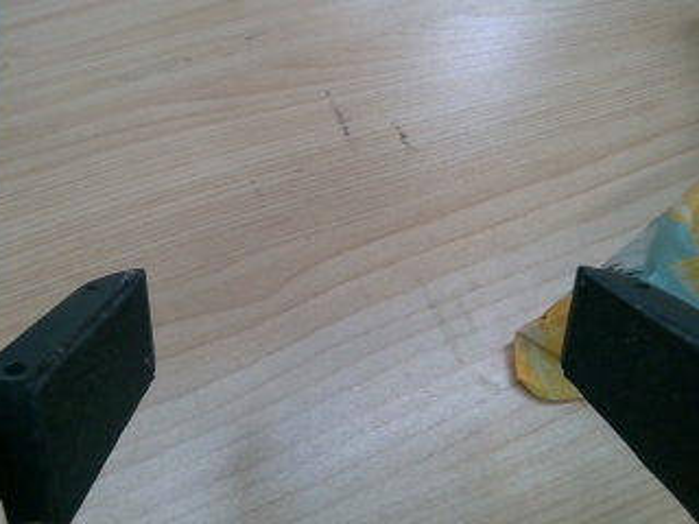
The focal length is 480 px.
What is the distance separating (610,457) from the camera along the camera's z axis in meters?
0.134

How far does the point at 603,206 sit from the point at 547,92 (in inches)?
2.39

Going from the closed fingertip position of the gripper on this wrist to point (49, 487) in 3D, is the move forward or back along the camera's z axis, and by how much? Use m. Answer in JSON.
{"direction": "back", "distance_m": 0.054}

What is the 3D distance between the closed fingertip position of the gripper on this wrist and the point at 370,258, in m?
0.055

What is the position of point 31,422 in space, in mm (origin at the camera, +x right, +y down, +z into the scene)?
(-41, 21, 57)

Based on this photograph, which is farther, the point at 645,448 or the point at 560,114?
the point at 560,114

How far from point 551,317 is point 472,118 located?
97 millimetres

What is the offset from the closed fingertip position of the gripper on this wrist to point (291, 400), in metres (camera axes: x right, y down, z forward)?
(-0.017, 0.034, 0.029)

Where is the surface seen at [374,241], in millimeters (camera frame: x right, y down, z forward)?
(8, -7, 171)

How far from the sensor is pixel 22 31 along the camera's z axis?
0.246 metres

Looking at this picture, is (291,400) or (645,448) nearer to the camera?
(645,448)

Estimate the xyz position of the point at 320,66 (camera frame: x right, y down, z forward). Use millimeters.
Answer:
(-14, -92, 222)

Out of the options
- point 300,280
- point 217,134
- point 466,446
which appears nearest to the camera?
point 466,446

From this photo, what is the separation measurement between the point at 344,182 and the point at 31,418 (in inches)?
5.65

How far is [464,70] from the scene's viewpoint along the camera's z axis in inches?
8.55

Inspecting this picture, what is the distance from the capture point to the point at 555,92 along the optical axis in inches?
8.21

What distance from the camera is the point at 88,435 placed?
0.226 feet

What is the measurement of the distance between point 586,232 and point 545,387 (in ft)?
0.200

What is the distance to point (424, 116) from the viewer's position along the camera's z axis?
203 millimetres

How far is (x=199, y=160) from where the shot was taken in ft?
0.634

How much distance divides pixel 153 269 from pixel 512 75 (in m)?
0.173

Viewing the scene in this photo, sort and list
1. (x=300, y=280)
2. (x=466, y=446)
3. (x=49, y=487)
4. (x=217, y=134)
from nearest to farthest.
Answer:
(x=49, y=487) → (x=466, y=446) → (x=300, y=280) → (x=217, y=134)

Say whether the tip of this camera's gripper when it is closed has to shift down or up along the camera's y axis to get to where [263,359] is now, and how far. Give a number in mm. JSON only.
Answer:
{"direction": "down", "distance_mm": 23}

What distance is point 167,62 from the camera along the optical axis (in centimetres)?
22.8

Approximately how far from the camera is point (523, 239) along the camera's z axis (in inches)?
6.74

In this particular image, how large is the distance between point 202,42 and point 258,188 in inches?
4.09
